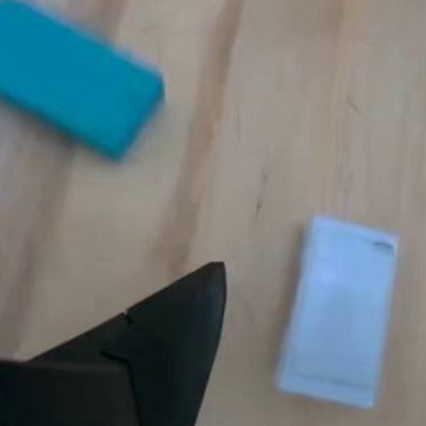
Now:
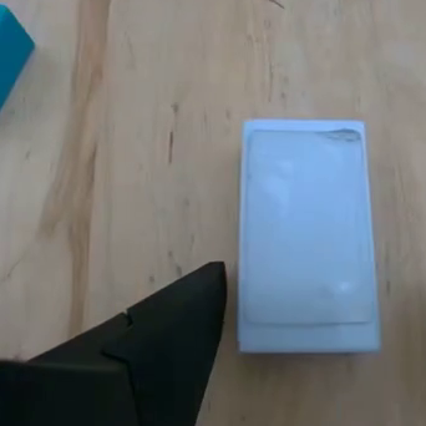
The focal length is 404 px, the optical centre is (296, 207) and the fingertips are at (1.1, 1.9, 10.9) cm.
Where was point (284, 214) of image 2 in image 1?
[330, 300]
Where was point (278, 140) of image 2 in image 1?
[336, 238]
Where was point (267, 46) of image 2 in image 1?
[342, 146]
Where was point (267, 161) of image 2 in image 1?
[325, 254]
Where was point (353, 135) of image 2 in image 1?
[389, 249]
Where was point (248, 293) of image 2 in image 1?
[295, 350]
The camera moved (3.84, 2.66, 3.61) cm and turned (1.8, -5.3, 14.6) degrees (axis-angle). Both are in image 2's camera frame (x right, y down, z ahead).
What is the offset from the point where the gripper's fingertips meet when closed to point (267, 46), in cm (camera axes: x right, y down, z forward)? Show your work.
Same point in image 1: (342, 146)
Lens distortion: small
With the camera's turn undone = (342, 146) rotated by (-1.8, 5.3, -14.6) degrees = (364, 144)
Disparity in y = 144 − 46 = 98 px
Pixels from centre = 144 − 207 = -63 px
Depth = (focal length × move down − pixels from centre × move ahead) ÷ disparity = (404 × 2.66 − (-63) × 3.61) ÷ 98 = (1074.64 − (-227.43)) ÷ 98 = 1302.07 ÷ 98 = 13.3 cm
Right of the camera = (x − centre x) × depth ÷ focal length = (267 − 296) × 13.3 ÷ 404 = -1.0 cm
Down from the camera = (y − centre y) × depth ÷ focal length = (46 − 207) × 13.3 ÷ 404 = -5.3 cm
From the fingertips = (right, down, depth) − fingertips = (-1.0, -5.3, 13.3) − (1.1, 1.9, 10.9) = (-2.1, -7.2, 2.4) cm
If I closed now, would that point be between the fingertips? no
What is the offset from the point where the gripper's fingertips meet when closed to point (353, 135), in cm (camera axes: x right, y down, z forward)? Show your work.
Same point in image 1: (389, 249)
Lens distortion: small
With the camera's turn undone = (389, 249) rotated by (-1.8, 5.3, -14.6) degrees = (439, 233)
Disparity in y = 233 − 135 = 98 px
Pixels from centre = 233 − 207 = 26 px
Depth = (focal length × move down − pixels from centre × move ahead) ÷ disparity = (404 × 2.66 − 26 × 3.61) ÷ 98 = (1074.64 − 93.86) ÷ 98 = 980.78 ÷ 98 = 10.0 cm
Right of the camera = (x − centre x) × depth ÷ focal length = (353 − 296) × 10.0 ÷ 404 = 1.4 cm
Down from the camera = (y − centre y) × depth ÷ focal length = (135 − 207) × 10.0 ÷ 404 = -1.8 cm
From the fingertips = (right, down, depth) − fingertips = (1.4, -1.8, 10.0) − (1.1, 1.9, 10.9) = (0.3, -3.7, -0.9) cm
If I closed now, would that point be between the fingertips? no
